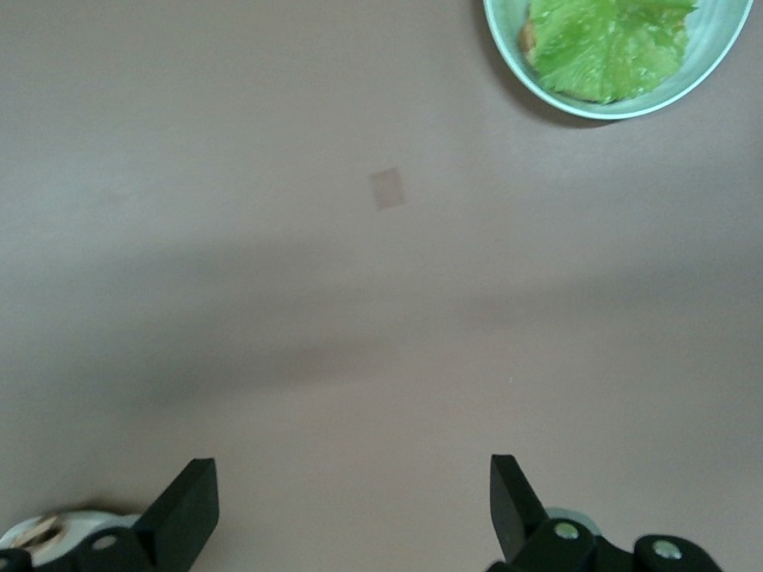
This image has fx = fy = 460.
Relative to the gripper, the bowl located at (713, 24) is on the right.
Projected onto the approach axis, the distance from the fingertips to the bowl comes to twenty centimetres.
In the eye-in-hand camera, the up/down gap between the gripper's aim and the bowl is twenty-four centimetres up.
